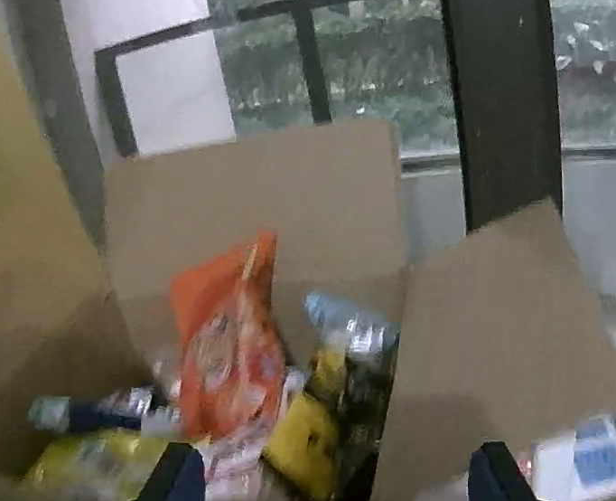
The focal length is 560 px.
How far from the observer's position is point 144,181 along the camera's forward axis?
0.463m

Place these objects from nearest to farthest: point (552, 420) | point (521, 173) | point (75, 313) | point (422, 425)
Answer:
point (552, 420) → point (422, 425) → point (521, 173) → point (75, 313)

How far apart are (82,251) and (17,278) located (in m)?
0.066

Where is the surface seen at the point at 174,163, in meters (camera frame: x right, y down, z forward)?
(-0.111, -0.074, 0.454)

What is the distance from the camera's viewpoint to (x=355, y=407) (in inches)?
13.22

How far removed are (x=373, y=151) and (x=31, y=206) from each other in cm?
28.9

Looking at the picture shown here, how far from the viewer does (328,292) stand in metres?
0.421

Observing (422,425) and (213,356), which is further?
(213,356)

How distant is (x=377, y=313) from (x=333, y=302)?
34mm

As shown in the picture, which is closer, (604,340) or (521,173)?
(604,340)

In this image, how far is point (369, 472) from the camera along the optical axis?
0.960 ft

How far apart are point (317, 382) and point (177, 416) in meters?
0.118

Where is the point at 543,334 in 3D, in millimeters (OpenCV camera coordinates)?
(106, 36, 234)

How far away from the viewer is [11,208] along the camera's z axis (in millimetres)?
437

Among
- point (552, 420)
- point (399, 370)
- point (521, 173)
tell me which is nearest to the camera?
point (552, 420)

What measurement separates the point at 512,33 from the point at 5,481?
1.336 ft

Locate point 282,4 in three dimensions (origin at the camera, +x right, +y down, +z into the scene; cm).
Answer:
(-2.5, -22.5, 47.3)

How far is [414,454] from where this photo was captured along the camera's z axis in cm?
22.2

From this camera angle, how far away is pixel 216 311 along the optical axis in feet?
1.397

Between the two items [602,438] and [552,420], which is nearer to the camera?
[552,420]

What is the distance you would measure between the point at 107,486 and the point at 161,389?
0.197 metres

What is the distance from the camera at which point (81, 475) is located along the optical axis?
28.5 centimetres

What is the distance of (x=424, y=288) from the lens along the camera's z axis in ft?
1.155
